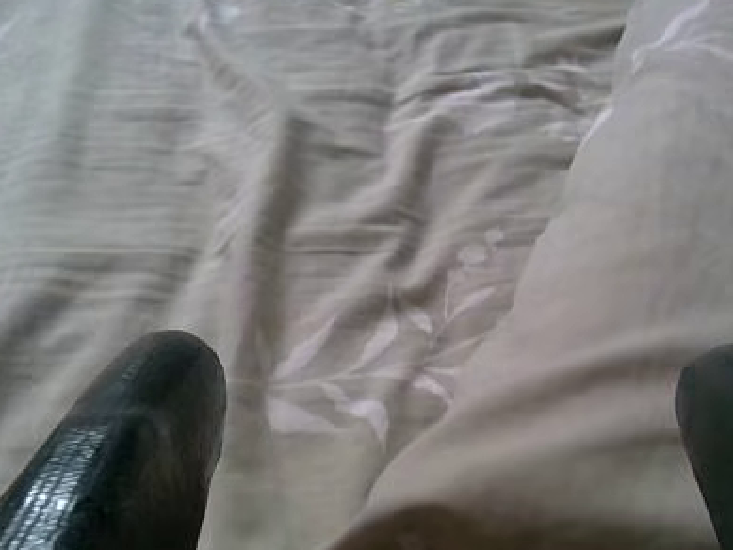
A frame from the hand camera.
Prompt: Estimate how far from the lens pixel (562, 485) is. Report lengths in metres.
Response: 0.243 m

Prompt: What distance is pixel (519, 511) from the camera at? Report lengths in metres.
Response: 0.243 m

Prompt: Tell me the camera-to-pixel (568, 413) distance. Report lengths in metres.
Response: 0.261 m

